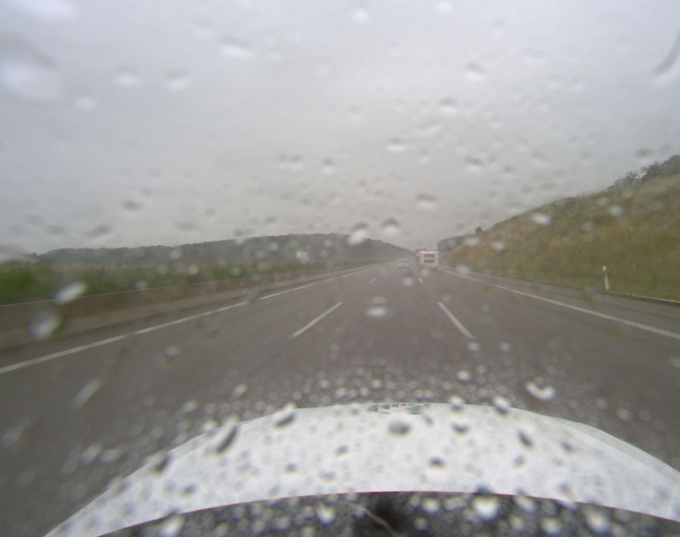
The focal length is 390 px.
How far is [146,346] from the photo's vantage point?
7975mm

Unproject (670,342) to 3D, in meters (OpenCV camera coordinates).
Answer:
(5.74, 1.28, 5.99)

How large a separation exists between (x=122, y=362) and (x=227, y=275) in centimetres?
1157

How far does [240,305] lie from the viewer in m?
14.7

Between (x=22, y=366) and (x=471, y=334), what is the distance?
7508 millimetres

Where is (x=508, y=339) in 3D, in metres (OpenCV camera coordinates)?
(3.15, 1.30, 6.83)

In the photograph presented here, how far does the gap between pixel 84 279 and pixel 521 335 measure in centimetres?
1062

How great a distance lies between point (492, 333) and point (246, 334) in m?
5.11

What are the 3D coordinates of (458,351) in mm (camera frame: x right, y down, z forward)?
(1953, 1334, 6095)

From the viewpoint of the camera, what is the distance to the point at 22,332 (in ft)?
26.9

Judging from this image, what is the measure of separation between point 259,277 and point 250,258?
1760 mm

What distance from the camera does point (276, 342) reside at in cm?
748

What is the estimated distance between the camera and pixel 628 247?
21033mm

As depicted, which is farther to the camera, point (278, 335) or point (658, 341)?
point (278, 335)

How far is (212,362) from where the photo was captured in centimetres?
631

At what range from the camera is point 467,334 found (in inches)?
296

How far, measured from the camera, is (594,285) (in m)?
17.2

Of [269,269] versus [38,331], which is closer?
[38,331]

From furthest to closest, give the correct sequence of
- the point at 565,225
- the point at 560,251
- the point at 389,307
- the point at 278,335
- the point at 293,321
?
the point at 565,225 > the point at 560,251 > the point at 389,307 > the point at 293,321 > the point at 278,335

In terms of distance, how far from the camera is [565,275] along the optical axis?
81.1 ft

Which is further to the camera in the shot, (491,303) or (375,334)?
(491,303)

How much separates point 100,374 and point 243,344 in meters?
2.27

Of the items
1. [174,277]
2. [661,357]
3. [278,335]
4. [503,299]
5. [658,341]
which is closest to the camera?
[661,357]
